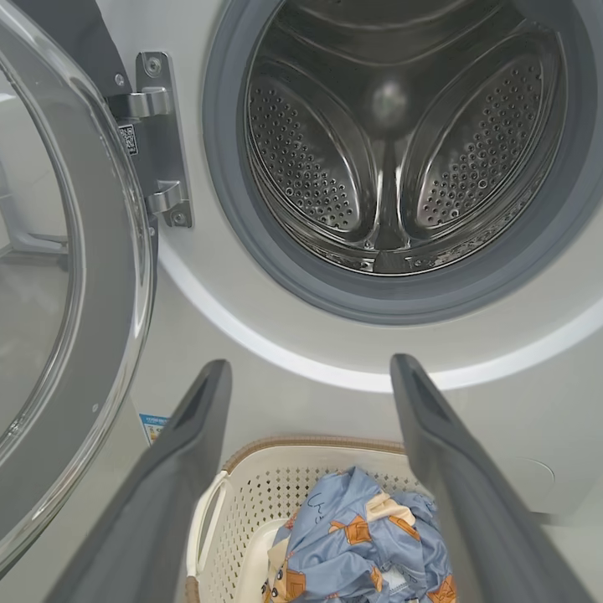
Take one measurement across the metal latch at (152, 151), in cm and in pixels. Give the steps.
Physical size ≈ 12.7 cm
Opposite edges: (139, 52), (161, 215)
Apparent size = √((161 - 139)² + (215 - 52)²) = 164 px
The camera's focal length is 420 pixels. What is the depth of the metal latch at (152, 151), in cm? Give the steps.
Distance = focal length × physical size / apparent size = 420 × 12.7 / 164 = 32.5 cm
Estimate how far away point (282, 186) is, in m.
0.42
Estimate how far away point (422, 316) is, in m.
0.42
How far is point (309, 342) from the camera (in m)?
0.45
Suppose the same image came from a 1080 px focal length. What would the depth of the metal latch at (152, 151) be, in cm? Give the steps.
Distance = focal length × physical size / apparent size = 1080 × 12.7 / 164 = 83.6 cm
